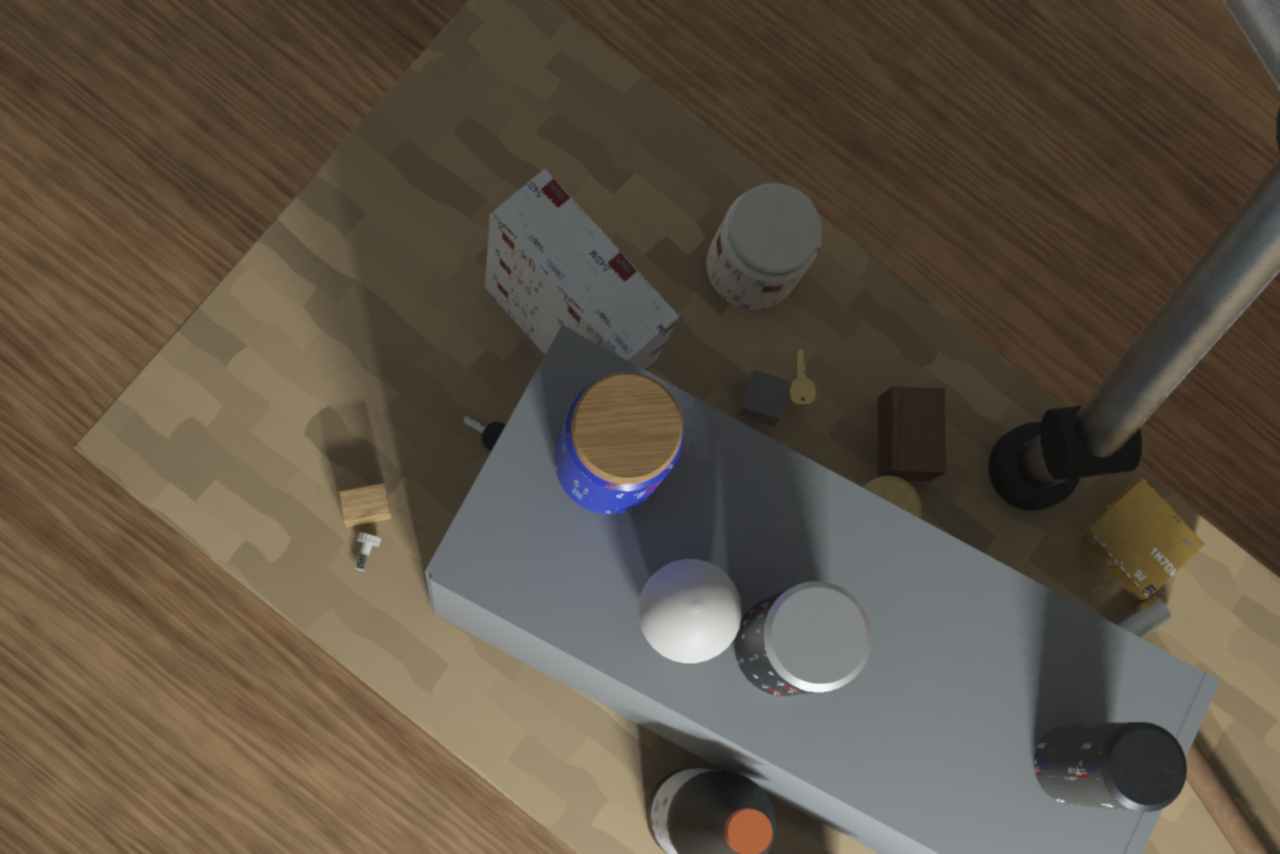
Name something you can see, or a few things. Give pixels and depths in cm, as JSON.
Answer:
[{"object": "box", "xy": [571, 276], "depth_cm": 132.1}]

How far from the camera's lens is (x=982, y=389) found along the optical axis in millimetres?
1572

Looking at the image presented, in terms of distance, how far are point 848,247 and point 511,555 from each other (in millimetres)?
548

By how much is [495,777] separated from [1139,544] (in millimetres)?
585

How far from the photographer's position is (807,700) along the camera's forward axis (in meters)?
1.178

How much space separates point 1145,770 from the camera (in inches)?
41.60

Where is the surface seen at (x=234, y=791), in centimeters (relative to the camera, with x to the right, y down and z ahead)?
(-46.4, 41.7, 203.3)

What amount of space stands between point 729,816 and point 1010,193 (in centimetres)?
126.2

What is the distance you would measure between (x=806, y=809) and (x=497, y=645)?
283mm

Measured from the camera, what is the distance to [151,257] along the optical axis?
2.129 m

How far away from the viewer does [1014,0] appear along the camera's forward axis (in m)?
2.303

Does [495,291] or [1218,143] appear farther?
[1218,143]

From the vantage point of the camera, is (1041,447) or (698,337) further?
(698,337)

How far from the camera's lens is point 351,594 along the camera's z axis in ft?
4.871

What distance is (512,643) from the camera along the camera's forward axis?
1343 millimetres

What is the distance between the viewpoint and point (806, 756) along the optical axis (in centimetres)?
117.1

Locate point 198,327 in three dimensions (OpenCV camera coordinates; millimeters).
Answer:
(-375, -85, 1510)

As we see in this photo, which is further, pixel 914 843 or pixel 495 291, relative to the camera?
pixel 495 291
